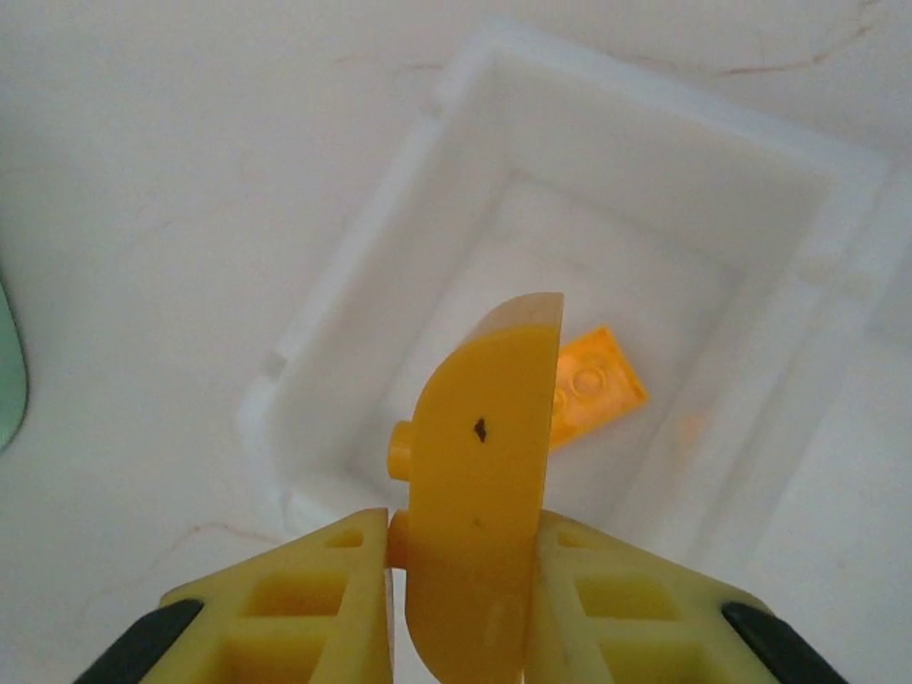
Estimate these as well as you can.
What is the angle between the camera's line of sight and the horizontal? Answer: about 74 deg
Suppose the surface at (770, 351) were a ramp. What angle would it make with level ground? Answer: about 1 deg
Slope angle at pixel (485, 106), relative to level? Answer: about 90 deg
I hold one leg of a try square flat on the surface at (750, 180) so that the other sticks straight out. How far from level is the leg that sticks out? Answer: about 2 deg
